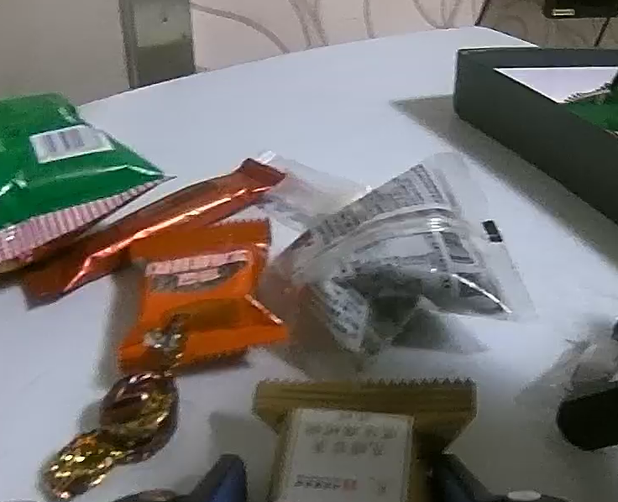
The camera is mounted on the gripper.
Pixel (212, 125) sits 36.9 centimeters from the camera.
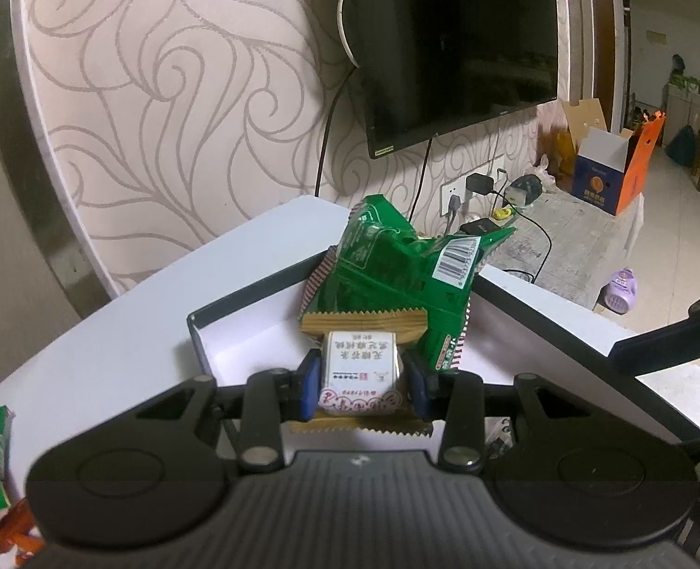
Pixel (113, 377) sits 22.7 centimeters from the camera.
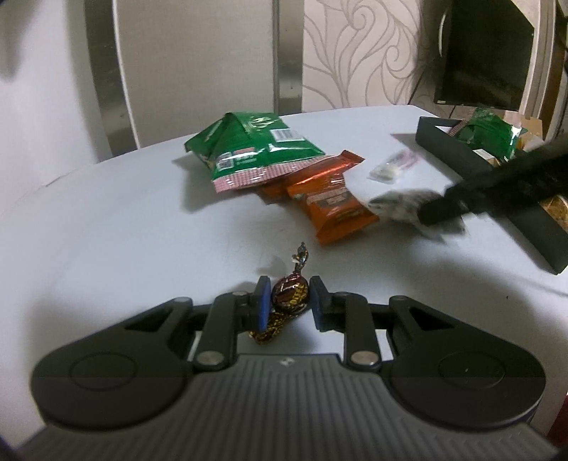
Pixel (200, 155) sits 26.5 centimeters from the camera.
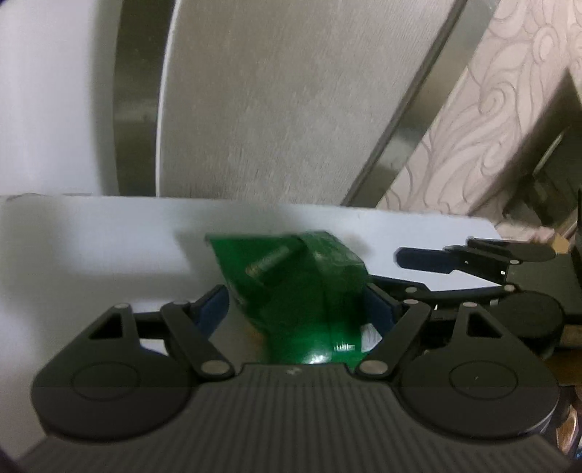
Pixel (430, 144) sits 43.1 centimeters from the camera.
